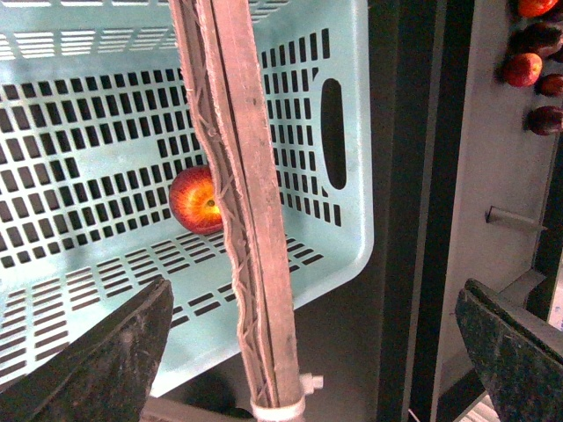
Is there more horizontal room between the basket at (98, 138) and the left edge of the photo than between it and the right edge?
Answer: no
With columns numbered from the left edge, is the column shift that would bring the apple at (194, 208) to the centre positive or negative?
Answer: positive
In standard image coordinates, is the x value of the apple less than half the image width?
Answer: yes
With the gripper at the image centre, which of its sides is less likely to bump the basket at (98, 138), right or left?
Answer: right
